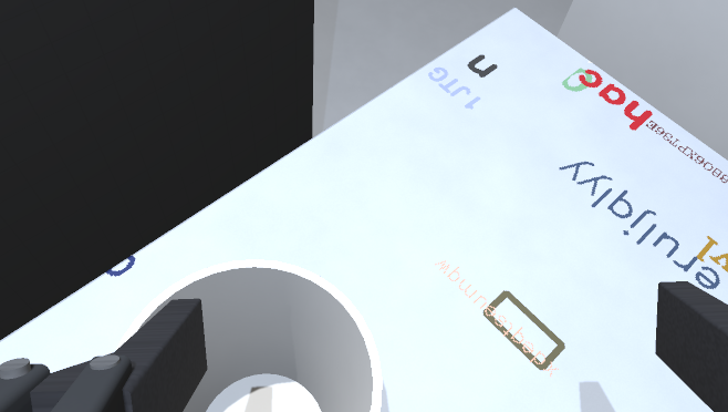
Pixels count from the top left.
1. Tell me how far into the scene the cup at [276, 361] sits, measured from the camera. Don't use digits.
Twenty-seven centimetres.
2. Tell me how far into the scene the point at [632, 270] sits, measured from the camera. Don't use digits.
Thirty-three centimetres.
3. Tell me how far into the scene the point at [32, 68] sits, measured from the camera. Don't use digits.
Forty-seven centimetres.
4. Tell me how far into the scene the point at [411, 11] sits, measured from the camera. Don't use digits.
One hundred thirty-nine centimetres.
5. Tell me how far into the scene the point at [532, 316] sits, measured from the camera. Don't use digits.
Thirty-one centimetres.
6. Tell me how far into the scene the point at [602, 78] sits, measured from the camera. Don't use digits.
Forty centimetres.
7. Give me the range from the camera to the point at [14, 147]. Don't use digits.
Fifty-two centimetres.
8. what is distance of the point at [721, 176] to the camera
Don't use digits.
Thirty-seven centimetres.
